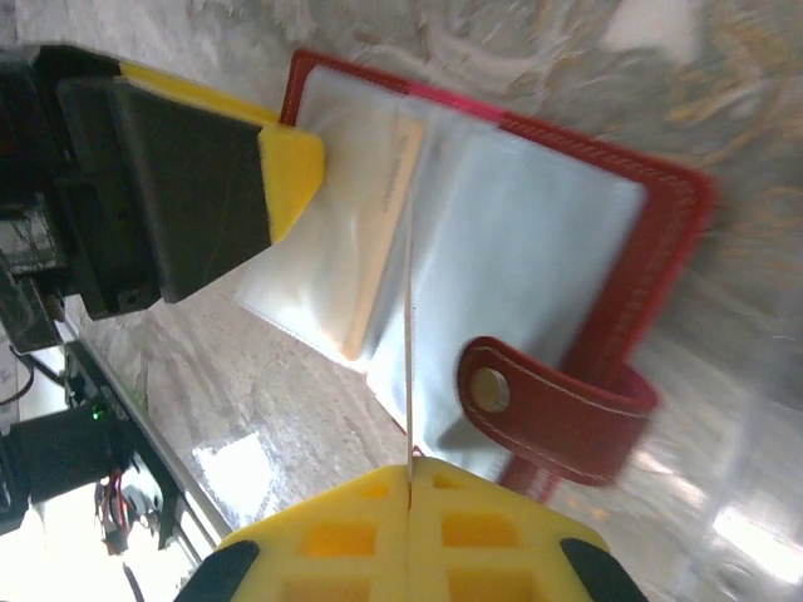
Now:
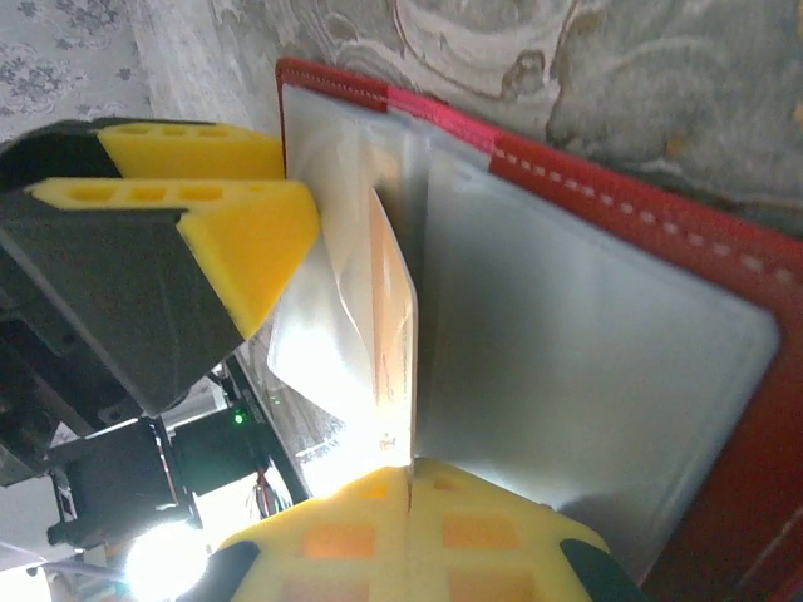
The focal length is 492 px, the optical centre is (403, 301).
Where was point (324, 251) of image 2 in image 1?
[323, 198]
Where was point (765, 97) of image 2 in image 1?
[655, 106]
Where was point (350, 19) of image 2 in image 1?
[380, 30]
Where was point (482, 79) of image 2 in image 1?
[494, 83]
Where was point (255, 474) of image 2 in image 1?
[108, 477]
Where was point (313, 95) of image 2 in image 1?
[340, 78]
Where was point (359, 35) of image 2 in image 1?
[387, 43]
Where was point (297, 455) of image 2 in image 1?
[183, 441]
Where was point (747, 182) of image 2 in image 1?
[645, 145]
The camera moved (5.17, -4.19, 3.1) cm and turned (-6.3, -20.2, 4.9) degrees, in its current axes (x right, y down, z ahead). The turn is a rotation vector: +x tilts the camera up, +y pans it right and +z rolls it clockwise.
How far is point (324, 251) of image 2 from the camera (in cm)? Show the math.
Same point in image 1: (323, 198)
Lens distortion: small
Without the rotation = (323, 198) rotated by (6.3, 20.2, -4.9) degrees = (487, 139)
Parallax in x = 487 - 324 = 163 px
Pixels from centre = 487 - 403 = 84 px
Depth = (focal length * move right - pixels from centre * move ahead) / parallax = (492 * 5.17 - 84 * 3.1) / 163 = (2543.64 - 260.4) / 163 = 2283.24 / 163 = 14.0 cm
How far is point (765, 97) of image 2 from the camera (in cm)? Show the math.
Same point in image 1: (655, 106)
Lens distortion: small
Without the rotation = (655, 106) rotated by (6.3, 20.2, -4.9) degrees = (936, -75)
Parallax in y = -75 - 97 = -172 px
Pixels from centre = -75 - 301 = -376 px
Depth = (focal length * move down - pixels from centre * move ahead) / parallax = (492 * (-4.19) - (-376) * 3.1) / (-172) = (-2061.48 - (-1165.6)) / (-172) = -895.88 / (-172) = 5.2 cm
